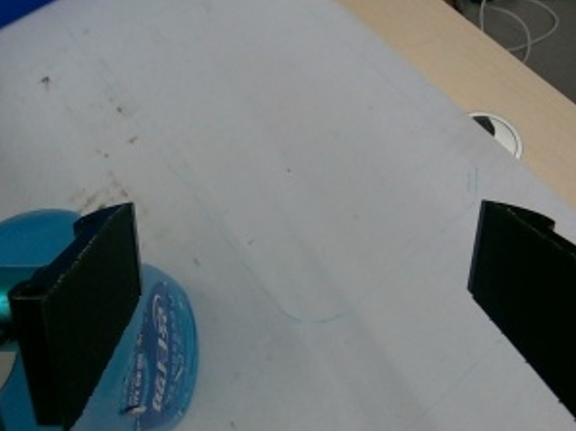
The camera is 11.0 inches above the table.
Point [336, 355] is 0.0 inches above the table.
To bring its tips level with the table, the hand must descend 6.8 inches.
